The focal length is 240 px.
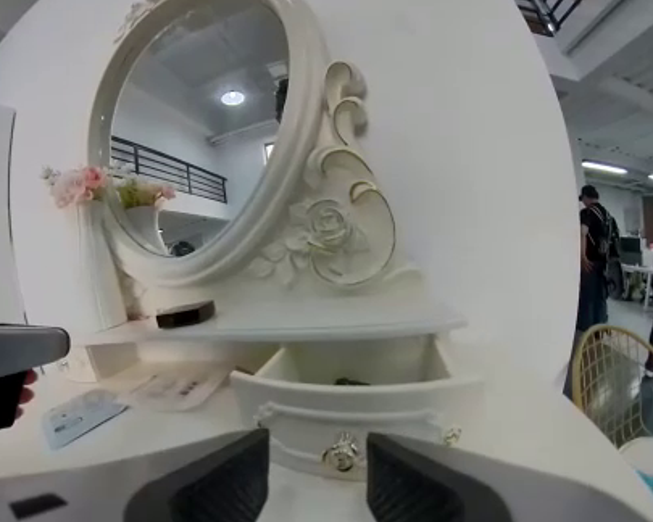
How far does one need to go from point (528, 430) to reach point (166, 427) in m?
0.35

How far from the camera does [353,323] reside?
207 millimetres

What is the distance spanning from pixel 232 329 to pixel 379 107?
0.34 m

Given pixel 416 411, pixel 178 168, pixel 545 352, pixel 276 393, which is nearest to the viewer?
pixel 416 411

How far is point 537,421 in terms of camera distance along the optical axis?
0.479 ft

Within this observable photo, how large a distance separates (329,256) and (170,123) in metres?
5.29

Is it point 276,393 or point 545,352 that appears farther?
point 545,352

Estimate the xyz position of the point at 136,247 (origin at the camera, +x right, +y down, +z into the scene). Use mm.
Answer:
(-354, -42, 396)

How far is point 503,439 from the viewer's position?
0.14m

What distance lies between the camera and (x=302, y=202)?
332mm

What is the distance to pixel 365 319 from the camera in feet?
0.70

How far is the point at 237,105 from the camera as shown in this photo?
4.64m

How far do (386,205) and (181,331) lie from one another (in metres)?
0.29

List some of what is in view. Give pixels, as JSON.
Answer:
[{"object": "drawer", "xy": [345, 385]}]

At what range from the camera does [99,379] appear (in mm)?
305

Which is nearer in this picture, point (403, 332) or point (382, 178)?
point (403, 332)

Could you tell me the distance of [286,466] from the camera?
0.14 m

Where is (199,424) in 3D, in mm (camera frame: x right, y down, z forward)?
(-135, 165, 197)
